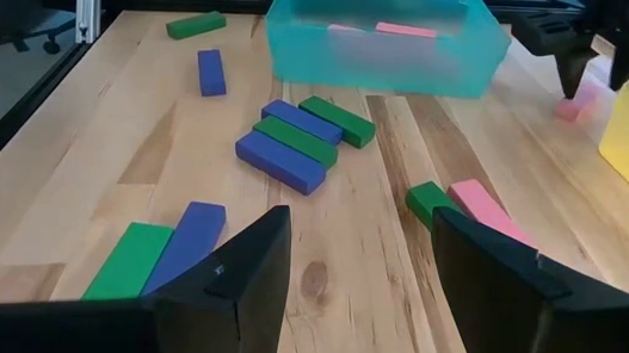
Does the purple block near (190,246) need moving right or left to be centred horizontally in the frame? right
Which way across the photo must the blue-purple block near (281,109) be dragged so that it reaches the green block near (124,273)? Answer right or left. left
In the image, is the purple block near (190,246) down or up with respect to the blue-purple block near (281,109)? down
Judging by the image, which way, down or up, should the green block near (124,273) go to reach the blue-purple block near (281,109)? up
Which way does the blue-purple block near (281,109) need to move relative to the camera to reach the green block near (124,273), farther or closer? closer
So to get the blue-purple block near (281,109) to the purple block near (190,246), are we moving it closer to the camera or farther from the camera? closer
